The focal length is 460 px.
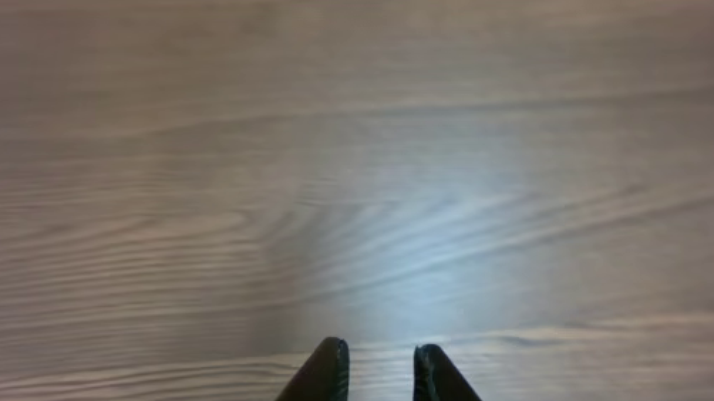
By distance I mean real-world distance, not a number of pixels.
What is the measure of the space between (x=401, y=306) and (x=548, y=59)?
0.930 ft

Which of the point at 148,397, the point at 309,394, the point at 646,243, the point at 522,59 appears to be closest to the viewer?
the point at 309,394

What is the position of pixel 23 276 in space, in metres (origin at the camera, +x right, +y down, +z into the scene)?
(-0.277, 0.063, 0.399)

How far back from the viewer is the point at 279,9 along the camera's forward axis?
1.494 ft

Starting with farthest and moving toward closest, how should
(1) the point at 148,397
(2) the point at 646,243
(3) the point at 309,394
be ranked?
(2) the point at 646,243 > (1) the point at 148,397 > (3) the point at 309,394

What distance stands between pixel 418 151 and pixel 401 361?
0.19 m

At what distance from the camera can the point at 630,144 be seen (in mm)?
433

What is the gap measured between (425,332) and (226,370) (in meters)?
0.17

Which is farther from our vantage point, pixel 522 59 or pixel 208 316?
pixel 522 59

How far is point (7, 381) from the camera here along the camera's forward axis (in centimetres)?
38.2

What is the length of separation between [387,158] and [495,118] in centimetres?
11.2

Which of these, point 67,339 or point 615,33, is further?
point 615,33

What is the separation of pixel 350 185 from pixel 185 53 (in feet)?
0.66

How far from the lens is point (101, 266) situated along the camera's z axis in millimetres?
402

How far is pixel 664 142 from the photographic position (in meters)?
0.43

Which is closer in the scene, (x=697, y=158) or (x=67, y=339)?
(x=67, y=339)

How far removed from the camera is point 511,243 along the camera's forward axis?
1.348 feet

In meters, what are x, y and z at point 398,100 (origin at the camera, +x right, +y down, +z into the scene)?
(0.040, -0.095, 0.438)

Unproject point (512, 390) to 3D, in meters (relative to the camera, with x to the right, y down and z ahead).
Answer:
(0.133, 0.162, 0.385)

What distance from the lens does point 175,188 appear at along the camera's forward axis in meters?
0.42

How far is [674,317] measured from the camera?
0.40 m

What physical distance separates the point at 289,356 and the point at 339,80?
0.828 feet

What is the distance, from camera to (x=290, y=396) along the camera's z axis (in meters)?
0.07
